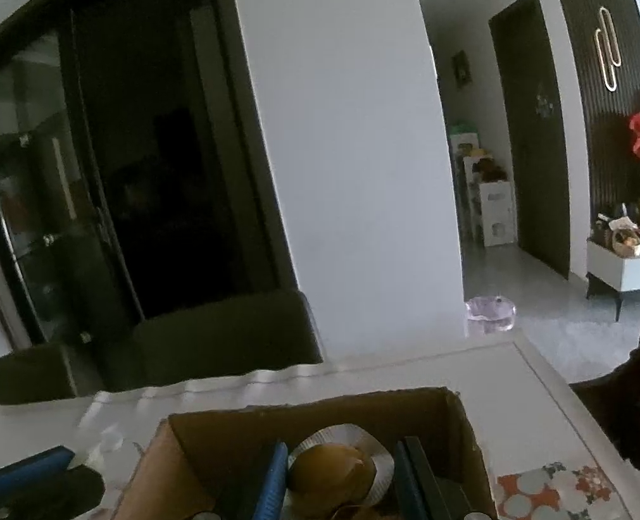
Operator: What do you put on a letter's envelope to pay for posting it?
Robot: A postage stamp
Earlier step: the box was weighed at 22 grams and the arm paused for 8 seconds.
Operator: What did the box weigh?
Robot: The box weighed 22 grams.
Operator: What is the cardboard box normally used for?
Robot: Holding or storing things
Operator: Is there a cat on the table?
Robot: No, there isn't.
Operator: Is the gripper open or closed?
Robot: The gripper is partly open, with its jaws around a round brown item.
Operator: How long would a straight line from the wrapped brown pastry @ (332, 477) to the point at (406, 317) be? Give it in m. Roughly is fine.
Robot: The 3D distance between the wrapped brown pastry @ (332, 477) and the point at (406, 317) comes to 1.4 metres.
